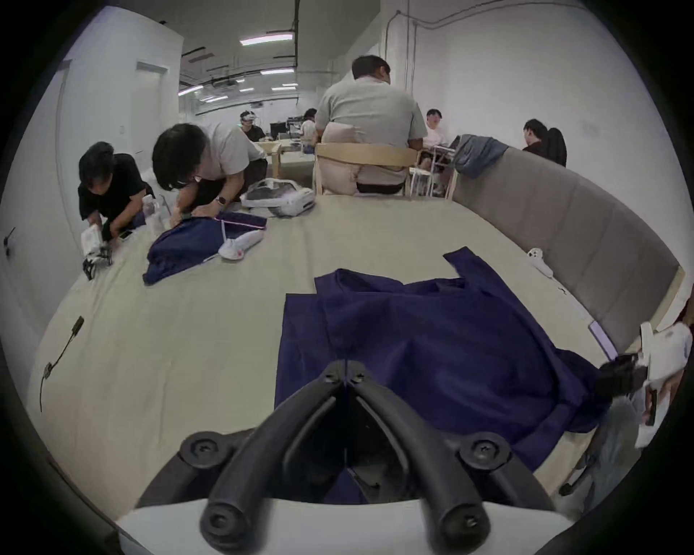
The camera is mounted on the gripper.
Query: How much distance lies between the surface at x=246, y=319 and the surface at x=221, y=249, point to point, in cm?
Result: 21.9
Query: Does the surface at x=496, y=418 or the surface at x=248, y=267 sit farther from the camera?
Result: surface at x=248, y=267
Query: From this vantage point, how far off is the surface at x=246, y=319, in cm?
Result: 31.5
Query: Tell me the distance from the camera to the surface at x=505, y=296. Report lengths in cm.
Result: 34.2
Query: The surface at x=443, y=368 is it farther from camera than the surface at x=354, y=232? (Y/N)
Result: N
